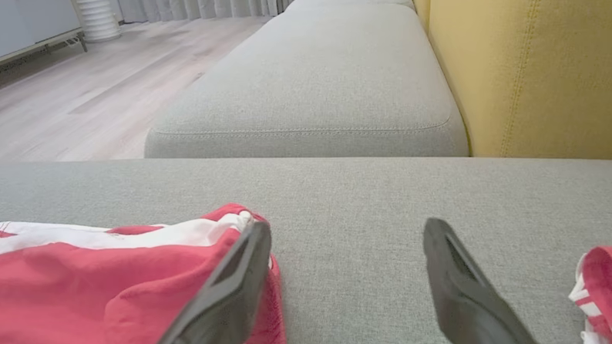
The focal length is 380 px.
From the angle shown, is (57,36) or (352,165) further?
(57,36)

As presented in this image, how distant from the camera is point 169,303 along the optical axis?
0.192 m

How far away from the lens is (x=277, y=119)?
2.088 ft

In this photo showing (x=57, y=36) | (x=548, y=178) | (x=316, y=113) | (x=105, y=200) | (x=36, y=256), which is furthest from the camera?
(x=57, y=36)

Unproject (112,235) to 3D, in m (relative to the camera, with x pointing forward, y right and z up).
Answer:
(0.261, -0.129, -0.043)

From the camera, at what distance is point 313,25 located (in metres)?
1.130

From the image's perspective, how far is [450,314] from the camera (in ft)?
0.254

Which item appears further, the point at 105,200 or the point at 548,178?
the point at 105,200

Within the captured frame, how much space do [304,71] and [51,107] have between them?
1703 mm

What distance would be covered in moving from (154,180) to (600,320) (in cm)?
41.8

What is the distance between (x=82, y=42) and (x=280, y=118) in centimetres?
298.5

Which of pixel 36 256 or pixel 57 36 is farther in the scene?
pixel 57 36

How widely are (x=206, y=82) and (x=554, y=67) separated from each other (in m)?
0.609

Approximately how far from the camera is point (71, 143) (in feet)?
5.026

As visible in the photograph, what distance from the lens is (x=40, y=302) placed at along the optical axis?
0.244m

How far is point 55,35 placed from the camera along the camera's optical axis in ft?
8.933

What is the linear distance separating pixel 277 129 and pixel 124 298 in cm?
44.9

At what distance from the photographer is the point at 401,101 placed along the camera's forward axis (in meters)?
0.634

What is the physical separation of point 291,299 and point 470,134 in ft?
1.620

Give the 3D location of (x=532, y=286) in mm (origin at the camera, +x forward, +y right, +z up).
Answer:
(237, 153, -77)

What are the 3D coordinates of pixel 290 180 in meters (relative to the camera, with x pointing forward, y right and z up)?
(0.402, -0.016, -0.009)

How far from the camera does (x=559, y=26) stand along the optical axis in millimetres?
422

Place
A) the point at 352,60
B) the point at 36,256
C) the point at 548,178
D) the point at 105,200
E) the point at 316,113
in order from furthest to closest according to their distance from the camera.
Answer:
the point at 352,60 → the point at 316,113 → the point at 105,200 → the point at 548,178 → the point at 36,256
